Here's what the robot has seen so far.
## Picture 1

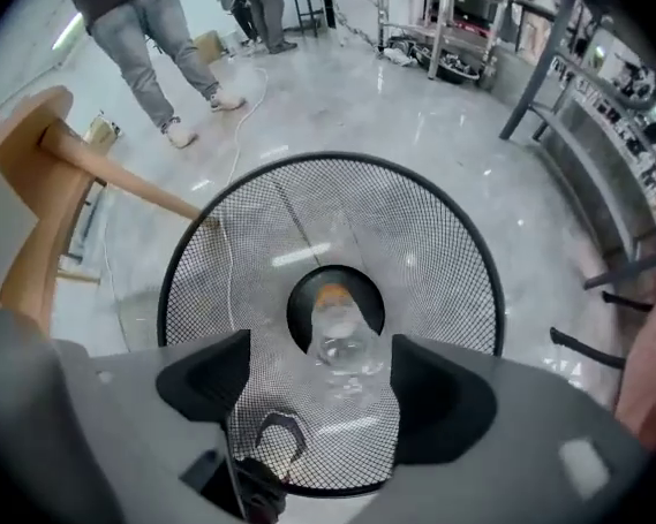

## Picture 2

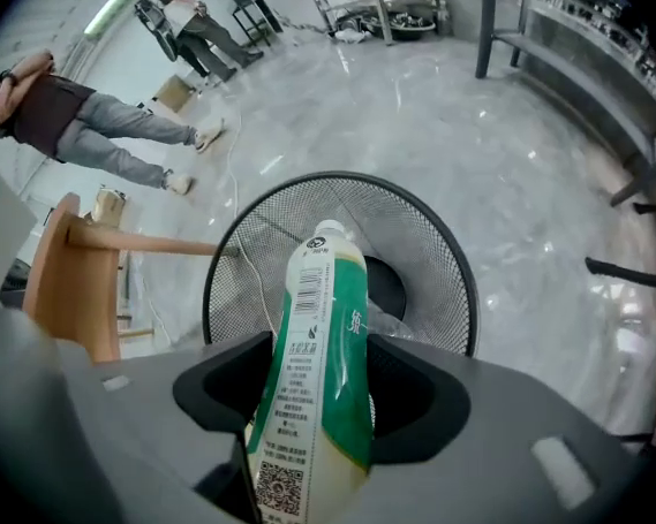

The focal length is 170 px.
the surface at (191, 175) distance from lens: 0.81 metres
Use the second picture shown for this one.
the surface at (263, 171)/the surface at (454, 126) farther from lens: the surface at (263, 171)
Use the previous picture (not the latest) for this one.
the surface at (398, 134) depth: 0.48 metres
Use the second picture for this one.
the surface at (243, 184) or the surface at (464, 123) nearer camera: the surface at (464, 123)
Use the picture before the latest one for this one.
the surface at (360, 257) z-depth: 0.39 metres
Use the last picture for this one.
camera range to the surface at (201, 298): 0.59 metres
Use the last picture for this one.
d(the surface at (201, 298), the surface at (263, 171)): 0.55 metres
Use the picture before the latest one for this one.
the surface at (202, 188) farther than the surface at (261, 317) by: 0.13 metres
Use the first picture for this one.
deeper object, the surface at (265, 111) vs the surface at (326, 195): the surface at (265, 111)
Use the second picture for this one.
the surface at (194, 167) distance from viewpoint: 0.83 metres
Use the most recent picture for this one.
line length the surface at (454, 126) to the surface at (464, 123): 0.03 metres
